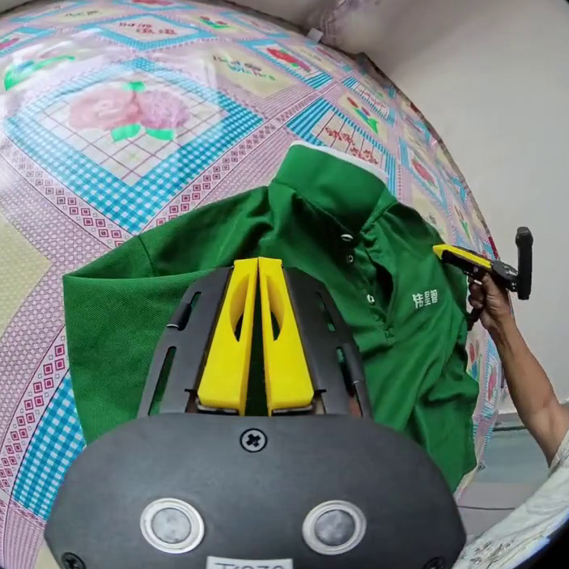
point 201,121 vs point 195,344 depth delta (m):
0.210
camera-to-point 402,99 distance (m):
1.136
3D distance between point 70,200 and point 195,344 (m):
0.246
